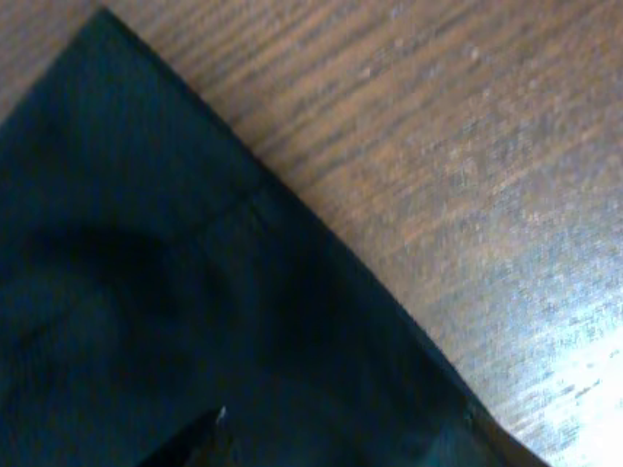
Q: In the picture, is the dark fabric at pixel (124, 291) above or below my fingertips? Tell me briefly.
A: In the picture, the dark fabric at pixel (124, 291) is above the fingertips.
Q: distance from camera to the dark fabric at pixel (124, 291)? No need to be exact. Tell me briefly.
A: It's about 113 mm away.
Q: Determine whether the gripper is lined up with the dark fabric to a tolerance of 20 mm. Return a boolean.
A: False
